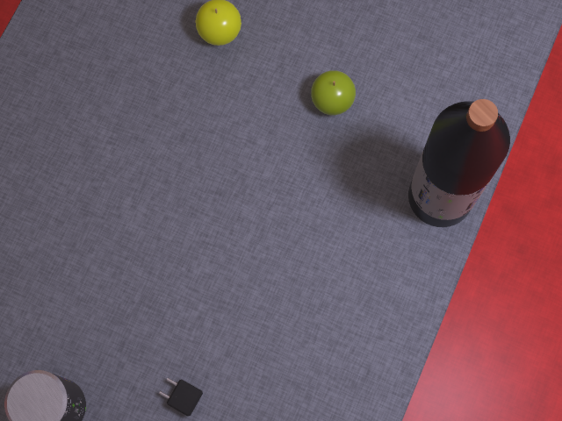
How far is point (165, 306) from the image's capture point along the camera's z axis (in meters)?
1.247

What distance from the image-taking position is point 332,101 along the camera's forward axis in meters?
1.265

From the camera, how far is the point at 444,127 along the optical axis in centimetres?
103.4

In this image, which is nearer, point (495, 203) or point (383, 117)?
point (383, 117)

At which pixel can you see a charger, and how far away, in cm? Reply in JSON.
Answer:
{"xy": [183, 396], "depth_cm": 120.1}

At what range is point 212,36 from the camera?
1301mm

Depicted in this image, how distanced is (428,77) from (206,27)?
0.315m

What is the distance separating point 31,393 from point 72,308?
163mm

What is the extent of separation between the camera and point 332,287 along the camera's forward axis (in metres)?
1.249

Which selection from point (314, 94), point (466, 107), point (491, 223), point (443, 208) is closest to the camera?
point (466, 107)

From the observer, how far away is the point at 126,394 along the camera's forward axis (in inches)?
47.96

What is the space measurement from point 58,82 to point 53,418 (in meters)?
0.485

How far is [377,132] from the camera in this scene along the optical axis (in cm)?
130.4

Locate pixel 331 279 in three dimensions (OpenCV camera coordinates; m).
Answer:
(0.067, 0.091, 1.252)

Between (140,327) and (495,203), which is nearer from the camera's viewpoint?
(140,327)

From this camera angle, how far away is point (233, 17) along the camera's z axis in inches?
51.13

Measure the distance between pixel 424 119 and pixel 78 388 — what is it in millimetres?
585

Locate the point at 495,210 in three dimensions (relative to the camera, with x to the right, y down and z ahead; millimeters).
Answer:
(451, -1, 1990)
